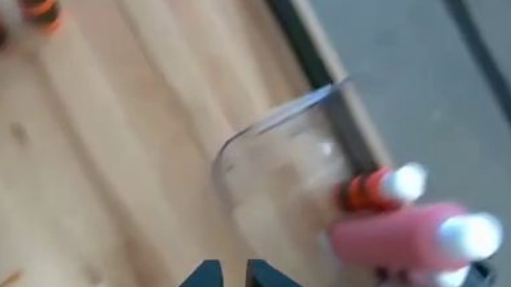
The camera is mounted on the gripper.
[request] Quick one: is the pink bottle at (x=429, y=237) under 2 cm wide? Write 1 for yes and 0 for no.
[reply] 0
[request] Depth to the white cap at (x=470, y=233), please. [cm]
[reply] About 27.1 cm from the camera.
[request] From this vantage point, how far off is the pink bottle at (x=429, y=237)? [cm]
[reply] Around 29.5 cm.
